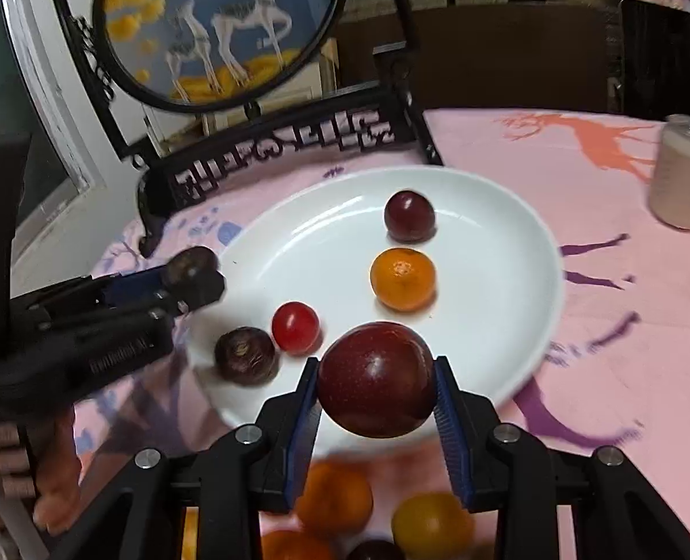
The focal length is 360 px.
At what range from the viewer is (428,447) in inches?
6.57

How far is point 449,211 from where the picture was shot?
0.280m

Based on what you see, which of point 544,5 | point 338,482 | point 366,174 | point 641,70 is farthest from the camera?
point 544,5

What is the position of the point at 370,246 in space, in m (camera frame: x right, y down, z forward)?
(0.021, -0.027, 0.286)

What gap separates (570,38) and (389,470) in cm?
105.4

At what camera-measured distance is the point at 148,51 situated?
304 millimetres

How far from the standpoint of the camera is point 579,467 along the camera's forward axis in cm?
6.1

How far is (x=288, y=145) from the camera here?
0.410m

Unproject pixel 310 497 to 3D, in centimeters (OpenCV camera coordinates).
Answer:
(-1.8, 9.9, 13.9)

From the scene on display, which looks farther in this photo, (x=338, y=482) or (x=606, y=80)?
(x=606, y=80)

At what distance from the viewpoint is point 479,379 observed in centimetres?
17.2

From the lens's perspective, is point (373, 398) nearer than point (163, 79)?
Yes

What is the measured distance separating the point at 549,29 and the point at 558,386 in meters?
0.978

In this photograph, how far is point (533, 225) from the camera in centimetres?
21.6

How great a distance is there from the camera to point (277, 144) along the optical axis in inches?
16.10

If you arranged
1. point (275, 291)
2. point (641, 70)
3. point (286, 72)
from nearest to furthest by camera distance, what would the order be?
point (275, 291) < point (286, 72) < point (641, 70)

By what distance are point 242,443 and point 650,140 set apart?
518 mm

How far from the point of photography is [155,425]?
0.222m

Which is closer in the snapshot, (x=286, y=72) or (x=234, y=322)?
(x=234, y=322)

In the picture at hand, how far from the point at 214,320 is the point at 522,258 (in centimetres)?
22.4

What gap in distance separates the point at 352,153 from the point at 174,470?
1.390 ft

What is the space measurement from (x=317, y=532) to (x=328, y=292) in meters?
0.169

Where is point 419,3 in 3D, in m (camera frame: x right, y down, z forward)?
(0.199, -0.832, 0.805)
